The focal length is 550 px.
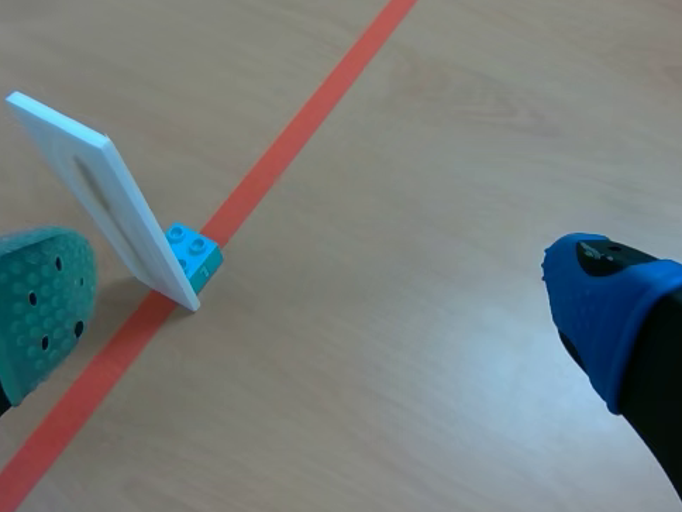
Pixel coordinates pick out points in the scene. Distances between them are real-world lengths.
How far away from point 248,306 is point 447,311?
0.393 ft

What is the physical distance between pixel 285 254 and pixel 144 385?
0.366ft

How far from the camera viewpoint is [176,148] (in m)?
0.399

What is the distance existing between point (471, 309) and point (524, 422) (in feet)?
0.231

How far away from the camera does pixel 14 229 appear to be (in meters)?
0.370

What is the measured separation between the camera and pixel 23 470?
29.9 cm

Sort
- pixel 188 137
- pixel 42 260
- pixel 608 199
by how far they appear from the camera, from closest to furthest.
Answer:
pixel 42 260, pixel 608 199, pixel 188 137

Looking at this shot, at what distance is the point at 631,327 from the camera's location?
0.084 m

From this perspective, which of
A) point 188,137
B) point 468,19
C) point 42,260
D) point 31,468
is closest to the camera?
point 42,260

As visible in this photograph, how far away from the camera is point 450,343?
321mm

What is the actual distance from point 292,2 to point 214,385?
1.089 ft

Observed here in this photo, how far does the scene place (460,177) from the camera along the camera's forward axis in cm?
37.6

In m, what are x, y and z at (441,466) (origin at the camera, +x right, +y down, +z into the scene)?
(0.053, 0.110, 0.290)

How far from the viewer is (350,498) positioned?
0.934 feet

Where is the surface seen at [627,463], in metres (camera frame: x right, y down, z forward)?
(0.152, 0.110, 0.284)

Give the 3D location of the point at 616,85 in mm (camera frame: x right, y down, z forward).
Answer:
(213, -132, 409)

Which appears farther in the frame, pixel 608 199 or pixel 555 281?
pixel 608 199

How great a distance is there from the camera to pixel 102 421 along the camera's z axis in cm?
31.0

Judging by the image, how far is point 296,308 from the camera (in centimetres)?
33.7

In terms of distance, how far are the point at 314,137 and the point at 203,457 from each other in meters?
0.223

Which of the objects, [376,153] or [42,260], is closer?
[42,260]

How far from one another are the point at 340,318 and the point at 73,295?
0.235 metres
